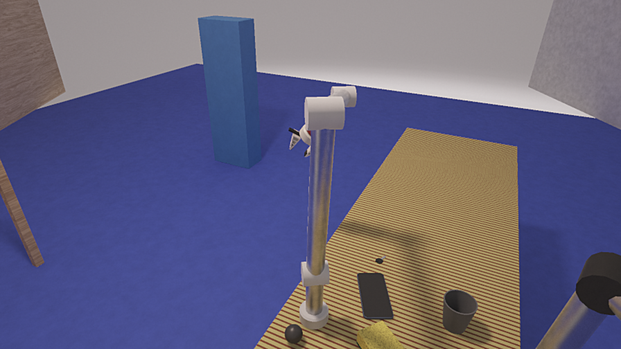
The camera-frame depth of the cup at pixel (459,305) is 927 millimetres.
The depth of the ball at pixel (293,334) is 850 millimetres.
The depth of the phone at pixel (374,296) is 990 millimetres.
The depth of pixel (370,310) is 950 millimetres.
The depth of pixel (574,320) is 496 millimetres.
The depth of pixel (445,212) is 1353 millimetres.
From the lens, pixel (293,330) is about 854 millimetres away.
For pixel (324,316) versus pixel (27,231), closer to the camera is pixel (324,316).
